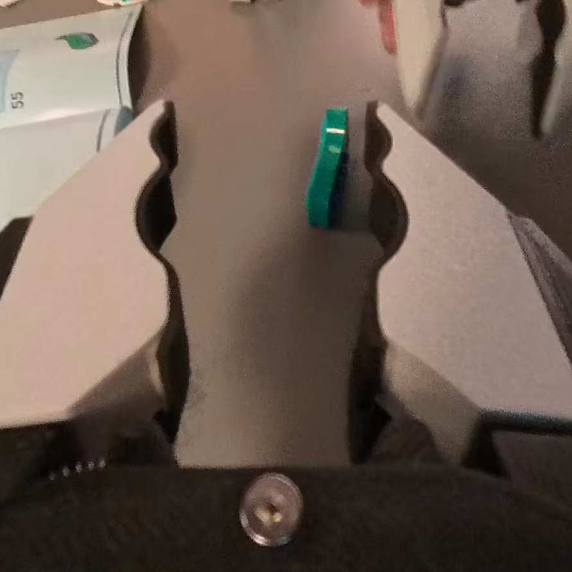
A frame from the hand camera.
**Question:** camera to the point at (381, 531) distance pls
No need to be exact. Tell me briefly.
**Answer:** Close to 2 inches.

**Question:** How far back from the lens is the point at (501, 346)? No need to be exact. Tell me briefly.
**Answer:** About 3 inches from the camera.

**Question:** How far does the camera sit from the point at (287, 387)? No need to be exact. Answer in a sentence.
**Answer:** I'd estimate 7 inches.

